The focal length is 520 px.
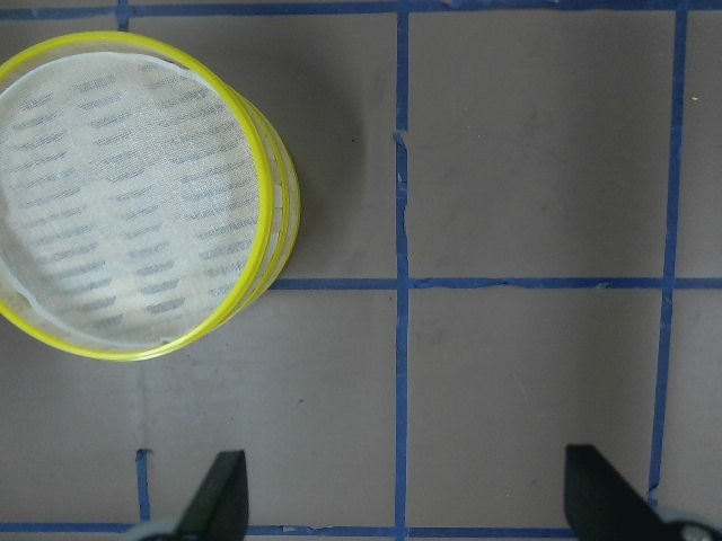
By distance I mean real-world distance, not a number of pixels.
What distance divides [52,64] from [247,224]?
163 mm

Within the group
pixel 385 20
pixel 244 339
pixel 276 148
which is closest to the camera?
pixel 276 148

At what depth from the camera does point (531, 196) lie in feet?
1.51

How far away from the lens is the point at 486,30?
17.51 inches

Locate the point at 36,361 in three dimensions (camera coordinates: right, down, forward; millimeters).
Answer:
(-306, 85, 490)

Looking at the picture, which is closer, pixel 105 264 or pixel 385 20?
pixel 105 264

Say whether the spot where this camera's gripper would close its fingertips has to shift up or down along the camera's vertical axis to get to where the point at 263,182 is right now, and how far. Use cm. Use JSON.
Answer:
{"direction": "up", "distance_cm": 11.5}

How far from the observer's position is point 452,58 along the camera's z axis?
1.470ft

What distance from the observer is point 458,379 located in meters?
0.48

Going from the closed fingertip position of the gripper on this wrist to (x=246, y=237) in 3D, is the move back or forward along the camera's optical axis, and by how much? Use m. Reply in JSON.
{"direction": "forward", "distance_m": 0.220}

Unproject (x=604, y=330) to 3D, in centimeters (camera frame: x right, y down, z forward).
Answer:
(21.7, 5.4, 47.2)

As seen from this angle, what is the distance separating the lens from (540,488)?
0.49 meters

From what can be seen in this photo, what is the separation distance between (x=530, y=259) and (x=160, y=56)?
335 millimetres

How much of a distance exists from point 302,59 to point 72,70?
18.1 cm

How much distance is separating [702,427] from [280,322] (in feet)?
1.31

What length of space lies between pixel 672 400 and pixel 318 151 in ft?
1.29

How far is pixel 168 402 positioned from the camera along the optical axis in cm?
49.1

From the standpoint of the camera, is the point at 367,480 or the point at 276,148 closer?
the point at 276,148

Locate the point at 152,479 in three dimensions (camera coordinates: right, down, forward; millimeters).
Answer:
(-201, 200, 501)

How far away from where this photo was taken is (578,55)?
44.5 cm

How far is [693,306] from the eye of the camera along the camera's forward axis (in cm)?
46.7

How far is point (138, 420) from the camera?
494 mm

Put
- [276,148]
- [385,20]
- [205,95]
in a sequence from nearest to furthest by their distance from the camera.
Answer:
1. [205,95]
2. [276,148]
3. [385,20]

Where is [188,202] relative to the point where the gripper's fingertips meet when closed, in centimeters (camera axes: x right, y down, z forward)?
(-13.8, -10.7, 22.0)

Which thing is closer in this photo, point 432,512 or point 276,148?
point 276,148

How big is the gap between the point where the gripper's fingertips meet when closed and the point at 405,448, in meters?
0.35

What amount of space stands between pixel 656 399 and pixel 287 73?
0.44 metres
